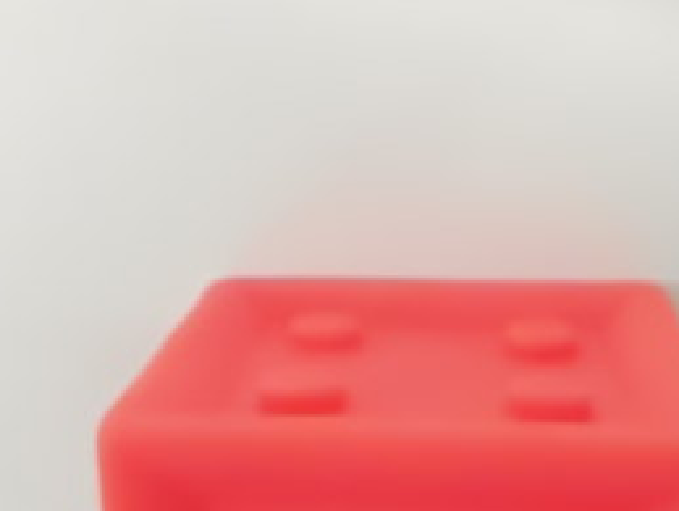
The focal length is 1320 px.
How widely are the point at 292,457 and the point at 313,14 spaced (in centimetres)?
6.1

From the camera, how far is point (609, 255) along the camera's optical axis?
0.154 meters

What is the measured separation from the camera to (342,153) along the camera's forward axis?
0.155 m

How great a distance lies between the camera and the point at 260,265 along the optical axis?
159 mm

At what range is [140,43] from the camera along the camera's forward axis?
6.09 inches

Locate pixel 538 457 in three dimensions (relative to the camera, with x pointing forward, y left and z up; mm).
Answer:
(109, -17, -17)

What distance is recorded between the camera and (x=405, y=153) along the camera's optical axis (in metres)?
0.154

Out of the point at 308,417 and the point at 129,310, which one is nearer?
the point at 308,417

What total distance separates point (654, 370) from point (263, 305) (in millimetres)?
45

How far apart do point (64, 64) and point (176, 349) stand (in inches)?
1.63

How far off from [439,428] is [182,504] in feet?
0.073

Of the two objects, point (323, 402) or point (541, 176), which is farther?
point (541, 176)

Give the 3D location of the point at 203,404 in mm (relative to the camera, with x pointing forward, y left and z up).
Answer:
(115, 12, -13)

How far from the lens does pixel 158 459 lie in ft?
0.359

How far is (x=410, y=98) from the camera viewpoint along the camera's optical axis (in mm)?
153

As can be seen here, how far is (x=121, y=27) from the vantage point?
15.5cm

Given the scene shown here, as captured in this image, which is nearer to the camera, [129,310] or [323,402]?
[323,402]

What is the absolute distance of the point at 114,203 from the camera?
159mm

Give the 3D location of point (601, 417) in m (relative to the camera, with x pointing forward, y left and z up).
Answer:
(0.114, -0.023, -0.014)

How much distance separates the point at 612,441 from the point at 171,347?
0.156 ft
